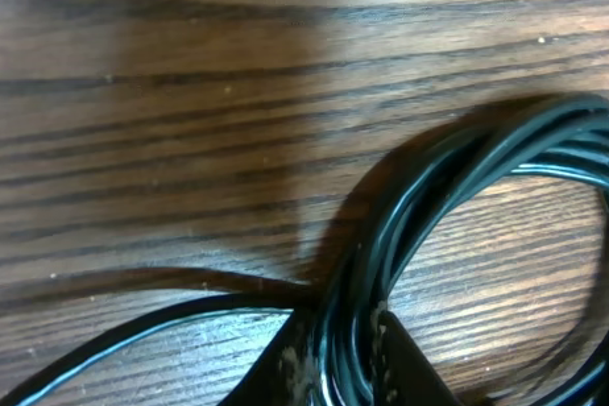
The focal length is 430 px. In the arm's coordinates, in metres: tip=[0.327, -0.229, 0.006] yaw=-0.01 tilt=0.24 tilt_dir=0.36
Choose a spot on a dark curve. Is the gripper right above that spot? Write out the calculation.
Dark curve: pixel (340, 367)
Going straight down, the gripper lands at: (341, 318)
Gap right in the image: about 0.000 m
Gap up in the image: about -0.014 m
Image right, in the arm's axes = (cos(yaw), sin(yaw)) = (cos(-0.01), sin(-0.01)) = (1.000, -0.010)
Image up, in the arm's axes = (-sin(yaw), cos(yaw)) = (0.010, 1.000)
Move = gap right * image right + gap up * image up = 0.000 * (1.000, -0.010) + (-0.014) * (0.010, 1.000) = (0.000, -0.014) m
Goal = tip + move = (0.327, -0.229) + (0.000, -0.014) = (0.327, -0.243) m
Length of the move = sqrt(0.000^2 + (-0.014)^2) = 0.014 m
Lined up (within 0.02 m)? 0.014 < 0.02, so yes
